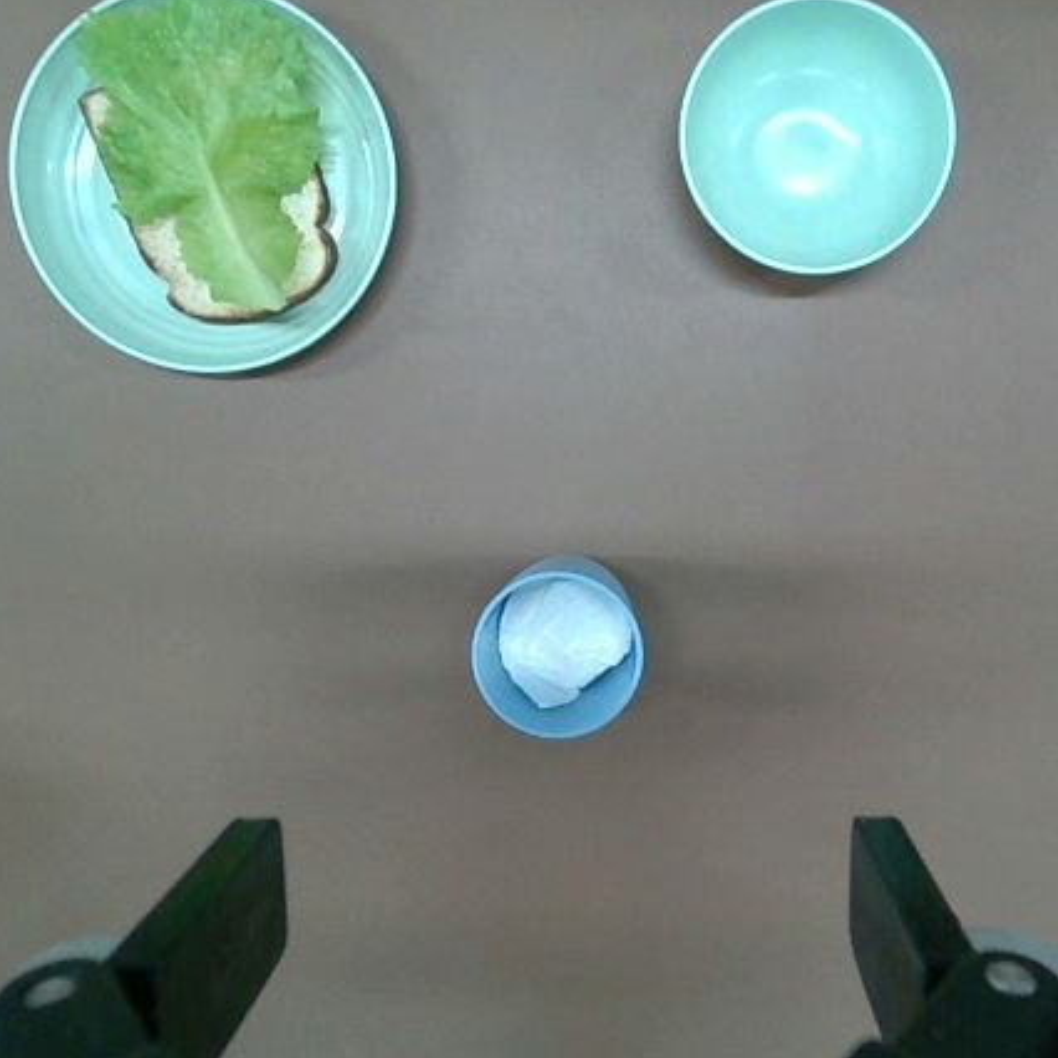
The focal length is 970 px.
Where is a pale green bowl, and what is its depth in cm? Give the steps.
Pixel: (818, 103)
Opposite edges: (681, 134), (954, 134)
Size in pixels = 954 - 681 = 273 px
Physical size ≈ 13.5 cm
Distance = focal length * physical size / size in pixels = 970 * 13.5 / 273 = 48.0 cm
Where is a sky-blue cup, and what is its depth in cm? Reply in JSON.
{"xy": [577, 718], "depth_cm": 46.4}
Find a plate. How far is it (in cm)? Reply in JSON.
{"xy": [80, 242], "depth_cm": 51.2}
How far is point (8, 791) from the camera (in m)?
0.556
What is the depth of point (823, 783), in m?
0.561
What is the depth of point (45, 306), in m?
0.529
